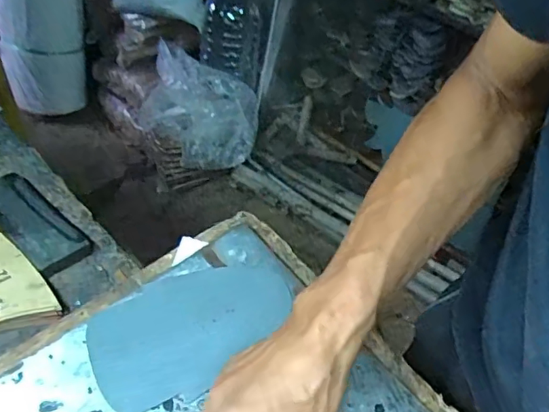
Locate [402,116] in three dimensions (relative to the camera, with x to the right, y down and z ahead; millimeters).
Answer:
(418, -290, 1692)

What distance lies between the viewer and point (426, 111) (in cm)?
39.0

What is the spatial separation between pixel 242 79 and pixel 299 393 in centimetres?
150.0

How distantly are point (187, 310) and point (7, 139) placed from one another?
37.8cm

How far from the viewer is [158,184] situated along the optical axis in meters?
1.75

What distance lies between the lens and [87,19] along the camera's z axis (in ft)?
5.96

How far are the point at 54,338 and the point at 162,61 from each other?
4.866ft

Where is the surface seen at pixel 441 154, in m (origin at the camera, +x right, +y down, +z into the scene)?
(0.116, -0.035, 0.359)

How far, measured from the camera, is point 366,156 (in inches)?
70.45

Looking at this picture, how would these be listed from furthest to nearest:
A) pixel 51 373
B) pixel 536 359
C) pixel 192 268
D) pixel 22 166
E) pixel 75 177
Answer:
1. pixel 75 177
2. pixel 22 166
3. pixel 192 268
4. pixel 51 373
5. pixel 536 359

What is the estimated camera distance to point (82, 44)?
1870 mm

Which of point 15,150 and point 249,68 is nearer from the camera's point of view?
point 15,150

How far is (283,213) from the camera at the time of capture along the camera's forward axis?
177.5cm

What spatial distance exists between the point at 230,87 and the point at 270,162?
30.5cm

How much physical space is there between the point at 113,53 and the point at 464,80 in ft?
5.85

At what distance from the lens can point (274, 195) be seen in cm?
178.4

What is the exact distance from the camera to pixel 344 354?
0.32m

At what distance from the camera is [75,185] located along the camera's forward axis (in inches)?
71.58

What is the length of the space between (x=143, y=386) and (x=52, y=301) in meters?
0.13

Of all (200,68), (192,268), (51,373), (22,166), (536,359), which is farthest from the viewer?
(200,68)

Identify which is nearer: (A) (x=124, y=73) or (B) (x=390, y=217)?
(B) (x=390, y=217)

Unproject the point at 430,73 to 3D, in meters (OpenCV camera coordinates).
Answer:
(0.462, -0.393, 1.537)

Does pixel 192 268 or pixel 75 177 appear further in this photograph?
pixel 75 177
